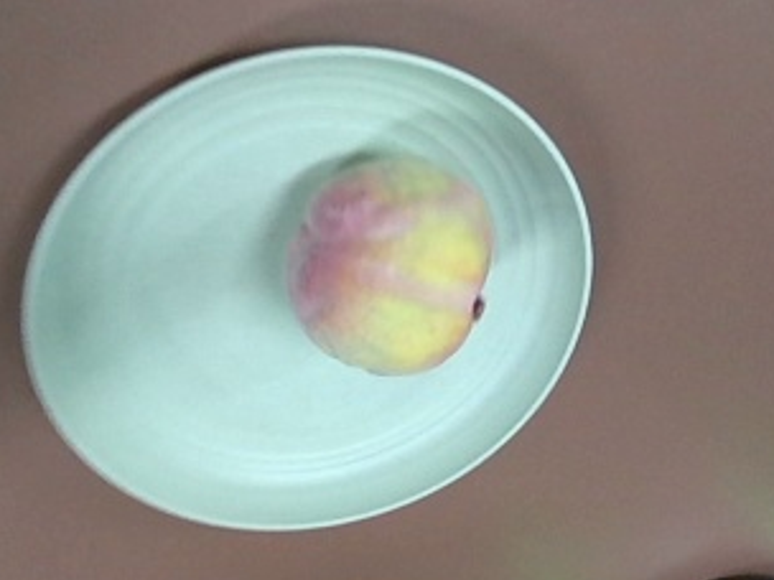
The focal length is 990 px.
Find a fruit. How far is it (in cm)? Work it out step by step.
Position in the image: (393, 248)
Edges: (346, 363), (437, 169)
Size in pixels = √((437 − 346)² + (363 − 169)²) = 214 px
Real size ≈ 7.4 cm
Depth = focal length × real size / size in pixels = 990 × 7.4 / 214 = 34.2 cm
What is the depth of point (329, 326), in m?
0.342
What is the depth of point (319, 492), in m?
0.454
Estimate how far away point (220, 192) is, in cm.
36.7
